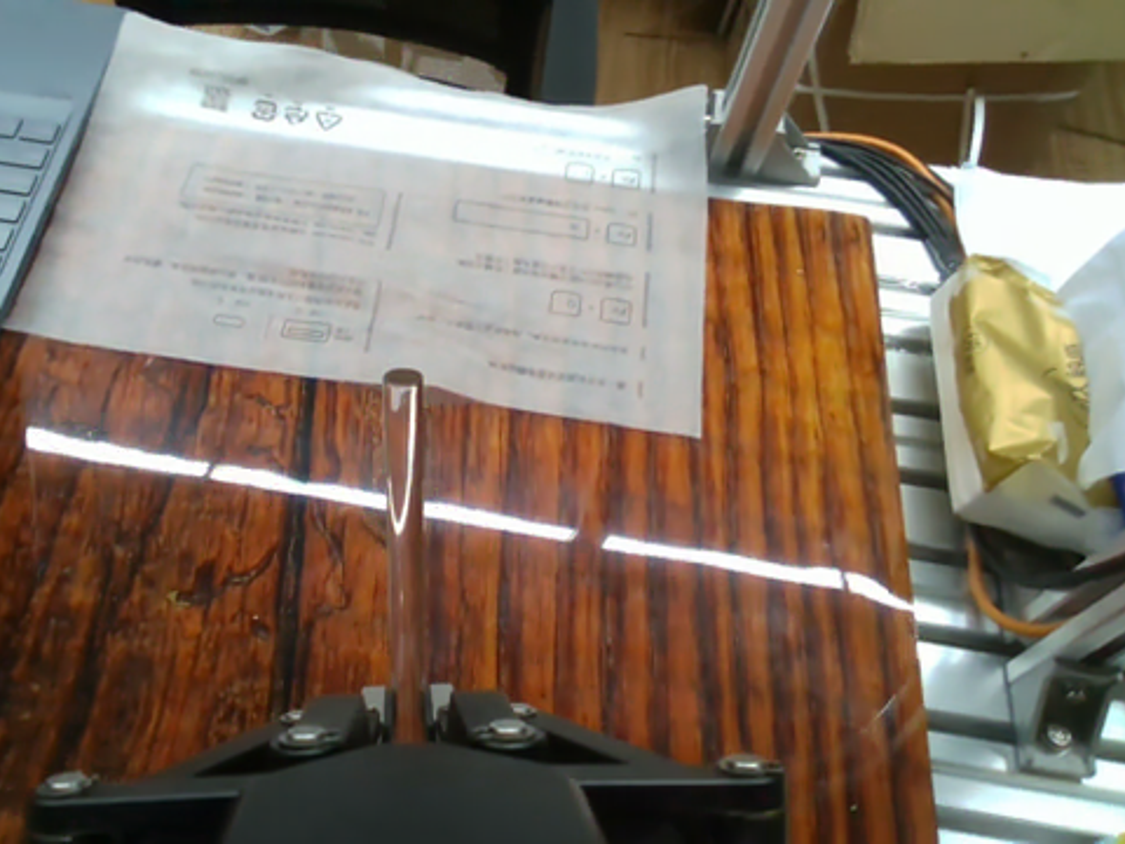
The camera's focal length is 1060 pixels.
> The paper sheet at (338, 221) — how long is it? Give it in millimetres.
343
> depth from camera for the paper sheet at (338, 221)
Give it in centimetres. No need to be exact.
57
